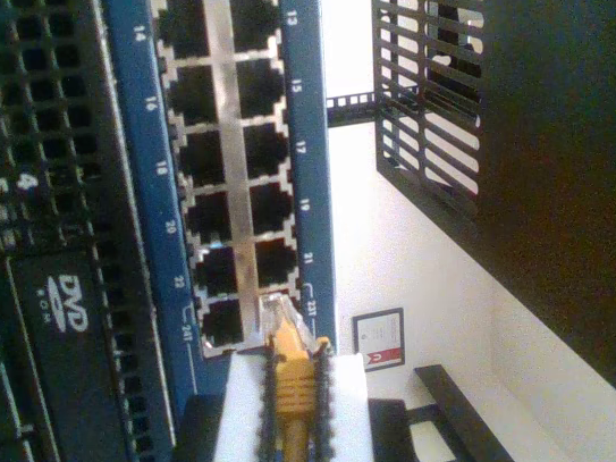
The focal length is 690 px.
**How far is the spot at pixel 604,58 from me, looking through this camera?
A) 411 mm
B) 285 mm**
B

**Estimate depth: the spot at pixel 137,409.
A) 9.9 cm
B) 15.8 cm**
B

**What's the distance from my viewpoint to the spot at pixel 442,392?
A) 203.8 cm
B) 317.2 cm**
B

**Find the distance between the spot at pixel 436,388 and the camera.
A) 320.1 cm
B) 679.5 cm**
A

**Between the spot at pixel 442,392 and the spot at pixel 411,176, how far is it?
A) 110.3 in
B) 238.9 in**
A

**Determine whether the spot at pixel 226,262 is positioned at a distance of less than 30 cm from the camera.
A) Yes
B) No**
A

